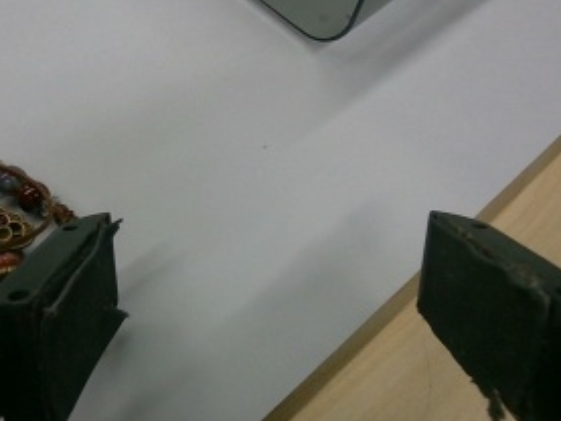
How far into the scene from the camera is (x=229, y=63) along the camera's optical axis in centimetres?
15.1

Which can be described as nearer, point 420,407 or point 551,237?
point 420,407

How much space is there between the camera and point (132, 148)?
12.8 cm

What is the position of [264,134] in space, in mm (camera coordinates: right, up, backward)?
(-6, 24, -141)

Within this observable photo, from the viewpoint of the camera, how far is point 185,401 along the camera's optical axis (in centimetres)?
10.1

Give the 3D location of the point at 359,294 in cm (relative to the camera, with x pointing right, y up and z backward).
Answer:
(2.1, -2.3, -12.4)

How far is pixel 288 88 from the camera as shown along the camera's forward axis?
5.99 inches

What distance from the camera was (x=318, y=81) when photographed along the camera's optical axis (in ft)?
0.514

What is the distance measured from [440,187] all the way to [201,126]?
0.260 ft

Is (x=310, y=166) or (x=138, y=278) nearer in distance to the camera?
(x=138, y=278)

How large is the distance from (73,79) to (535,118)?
165 mm

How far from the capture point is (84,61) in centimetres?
13.8

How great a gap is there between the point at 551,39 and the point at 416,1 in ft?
0.199

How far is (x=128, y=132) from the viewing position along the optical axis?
0.130 meters

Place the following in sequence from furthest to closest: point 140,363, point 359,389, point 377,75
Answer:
point 377,75 > point 359,389 > point 140,363

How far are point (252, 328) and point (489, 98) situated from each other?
0.127m

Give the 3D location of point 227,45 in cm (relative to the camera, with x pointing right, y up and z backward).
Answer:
(-1.9, 5.9, -15.4)

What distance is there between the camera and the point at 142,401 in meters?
0.099

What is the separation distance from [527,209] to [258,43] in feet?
0.385

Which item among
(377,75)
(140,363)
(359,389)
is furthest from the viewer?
(377,75)

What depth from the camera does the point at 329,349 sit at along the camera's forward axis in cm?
11.5

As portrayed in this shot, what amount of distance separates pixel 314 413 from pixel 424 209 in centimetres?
6.9

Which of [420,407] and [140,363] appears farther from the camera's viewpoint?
[420,407]
